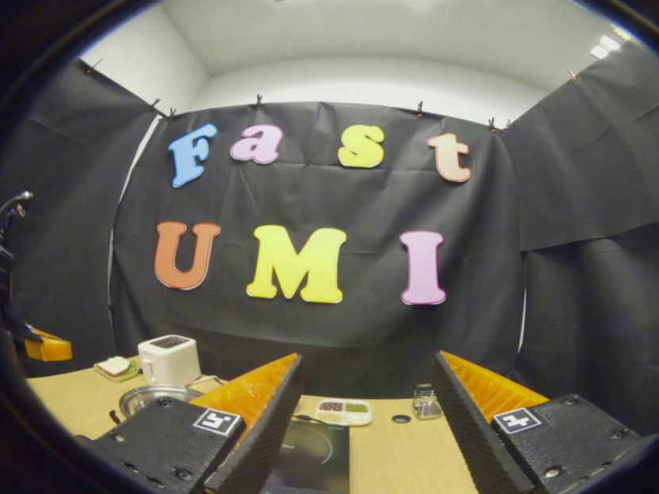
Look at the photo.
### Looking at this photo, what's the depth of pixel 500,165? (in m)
about 1.003 m

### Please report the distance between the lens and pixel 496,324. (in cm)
about 80.0 cm

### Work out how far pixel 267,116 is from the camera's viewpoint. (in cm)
about 114.5 cm

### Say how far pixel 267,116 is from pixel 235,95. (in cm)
about 50.0 cm

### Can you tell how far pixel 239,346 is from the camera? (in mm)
about 886 mm

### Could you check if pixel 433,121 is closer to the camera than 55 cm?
no

